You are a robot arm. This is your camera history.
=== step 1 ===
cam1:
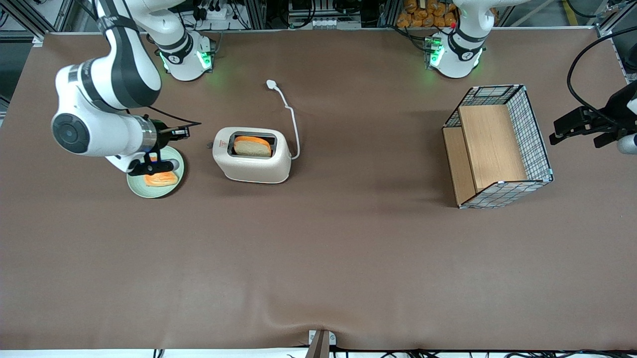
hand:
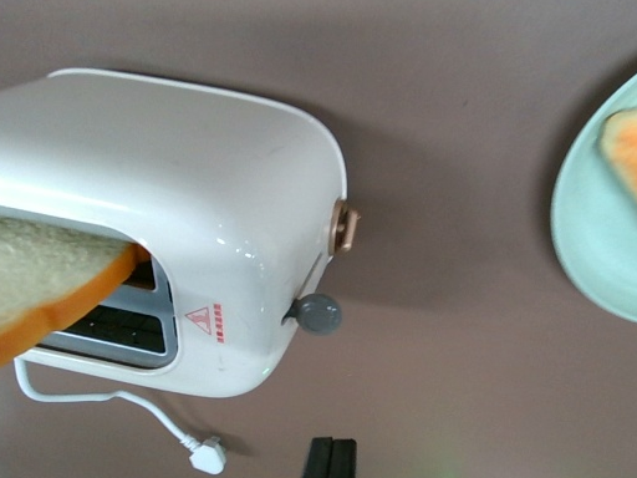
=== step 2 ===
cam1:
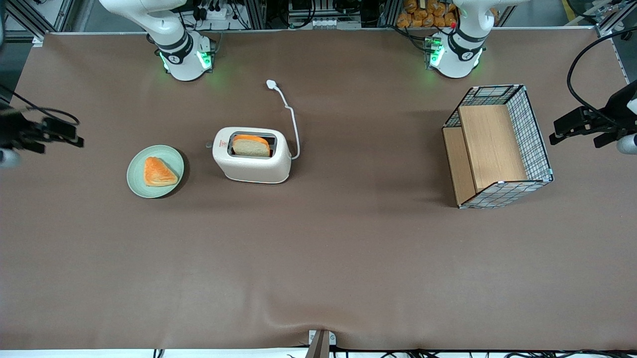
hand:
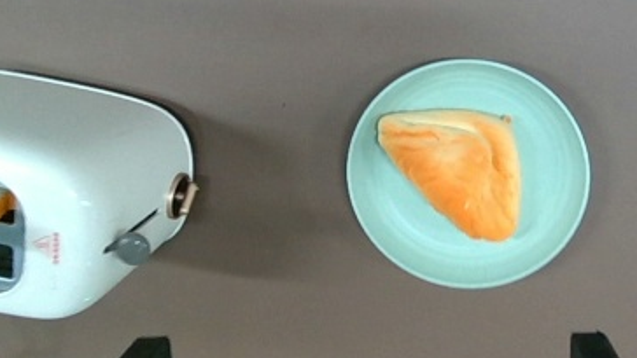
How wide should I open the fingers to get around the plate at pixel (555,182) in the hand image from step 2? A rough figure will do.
roughly 0.20 m
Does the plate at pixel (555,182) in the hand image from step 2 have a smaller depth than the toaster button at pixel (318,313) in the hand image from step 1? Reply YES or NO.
NO
